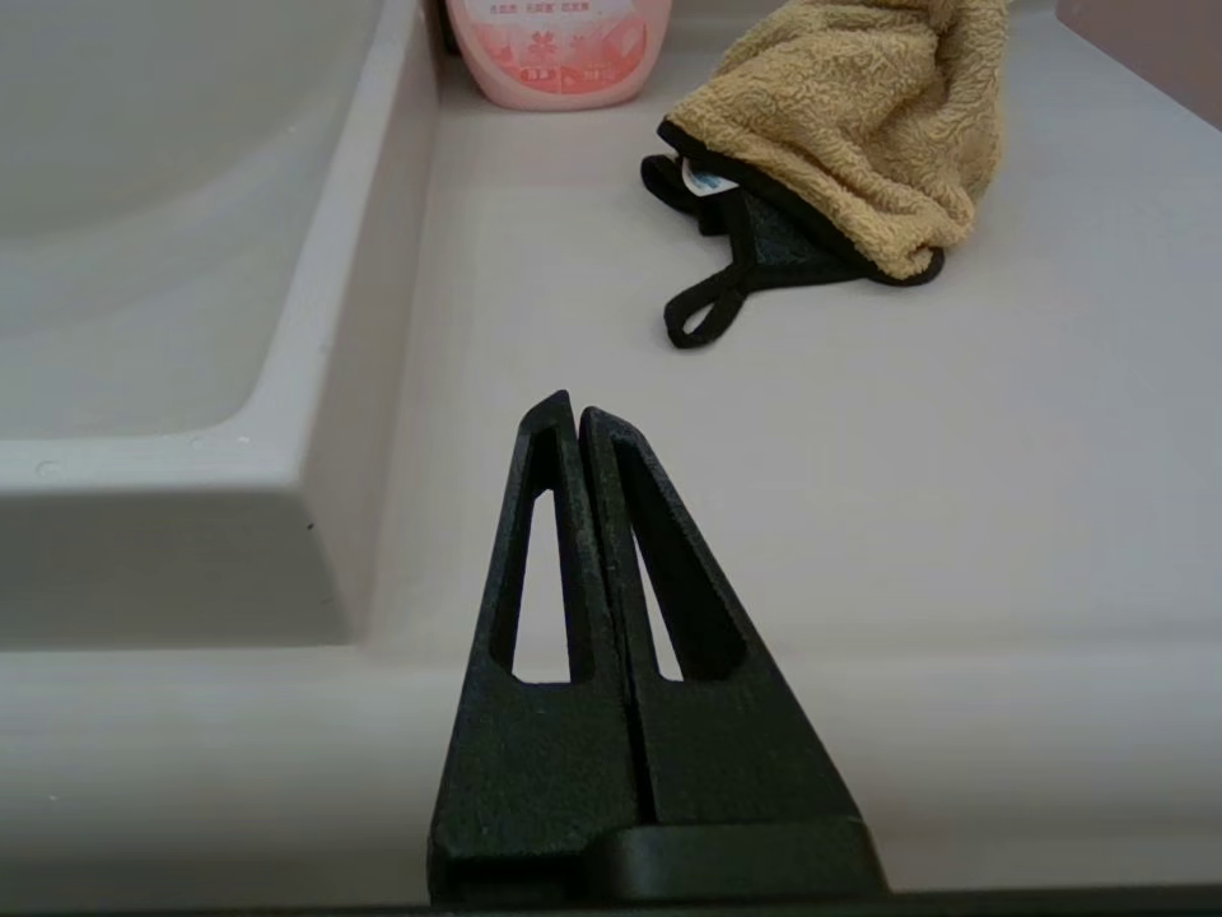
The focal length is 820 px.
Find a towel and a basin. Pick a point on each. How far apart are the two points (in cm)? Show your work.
Towel: pixel (840, 122), depth ≈ 29.4 cm
Basin: pixel (98, 182), depth ≈ 40.5 cm
Difference across the image ≈ 32.6 cm
Depth difference = 40.5 - 29.4 = 11.1 cm
Total distance = √(difference across the image² + depth difference²) = √(32.6² + 11.1²) = 34.4 cm
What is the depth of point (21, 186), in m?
0.410
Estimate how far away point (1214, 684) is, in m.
0.190
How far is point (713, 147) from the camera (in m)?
0.319
